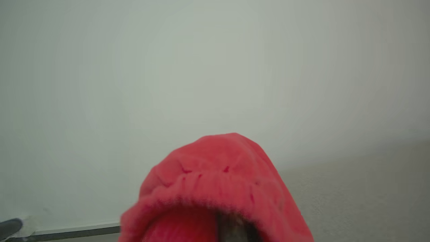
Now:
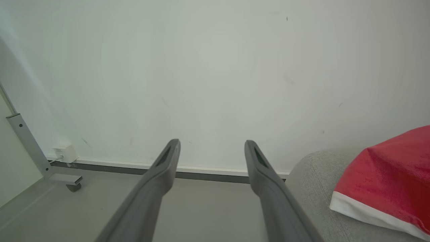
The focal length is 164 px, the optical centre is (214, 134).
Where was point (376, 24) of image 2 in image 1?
[274, 83]
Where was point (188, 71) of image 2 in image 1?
[148, 131]
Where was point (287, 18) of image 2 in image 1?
[215, 87]
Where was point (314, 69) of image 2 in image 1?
[242, 117]
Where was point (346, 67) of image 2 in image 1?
[263, 112]
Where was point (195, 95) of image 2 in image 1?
[157, 149]
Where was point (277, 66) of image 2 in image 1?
[216, 118]
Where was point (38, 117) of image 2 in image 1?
out of view
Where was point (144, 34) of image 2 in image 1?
[107, 107]
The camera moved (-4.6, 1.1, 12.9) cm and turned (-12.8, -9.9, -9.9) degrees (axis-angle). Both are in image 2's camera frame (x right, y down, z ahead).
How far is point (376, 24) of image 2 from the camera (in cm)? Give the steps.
Same point in image 1: (274, 83)
Lens distortion: too large to triangulate
Estimated depth ~ 38.9 cm
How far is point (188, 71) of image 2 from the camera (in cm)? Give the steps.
Same point in image 1: (148, 131)
Lens distortion: small
With the camera's turn undone = (148, 131) rotated by (12.8, 9.9, 9.9) degrees = (182, 86)
Disparity in y = 86 - 71 = 15 px
Pixels from centre = 86 - 134 = -48 px
Depth = (focal length * move down - pixels from centre * move ahead) / disparity = (164 * 1.1 - (-48) * 12.9) / 15 = (180.4 - (-619.2)) / 15 = 799.6 / 15 = 53.3 cm
